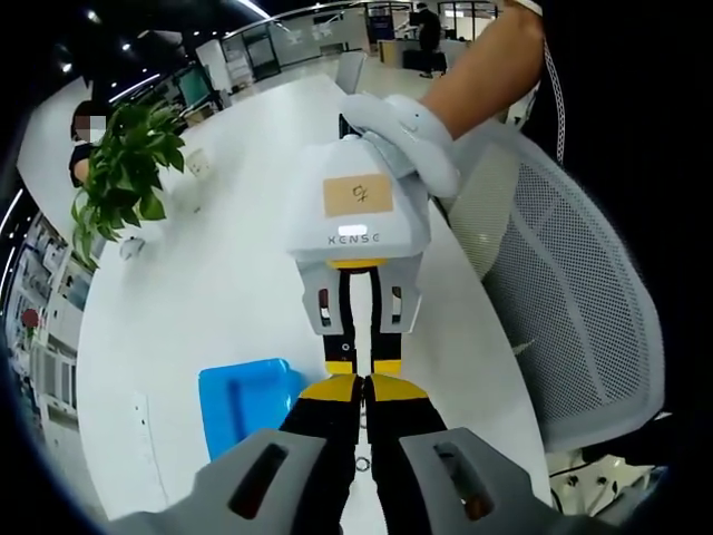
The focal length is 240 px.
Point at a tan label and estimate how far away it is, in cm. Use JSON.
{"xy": [364, 194], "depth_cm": 8.3}
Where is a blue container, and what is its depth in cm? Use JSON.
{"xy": [246, 398], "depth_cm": 23.3}
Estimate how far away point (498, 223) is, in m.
0.29
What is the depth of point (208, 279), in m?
0.34
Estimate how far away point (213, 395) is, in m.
0.21
